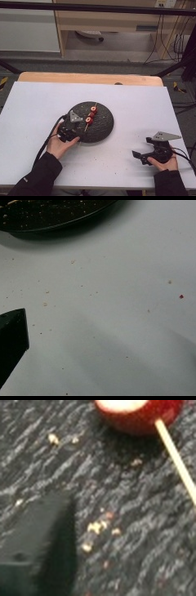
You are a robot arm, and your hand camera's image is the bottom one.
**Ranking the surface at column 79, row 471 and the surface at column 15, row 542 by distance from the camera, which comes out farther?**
The surface at column 79, row 471

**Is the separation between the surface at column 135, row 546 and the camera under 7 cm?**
No

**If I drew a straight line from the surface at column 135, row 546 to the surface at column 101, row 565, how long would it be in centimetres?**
1.2 cm

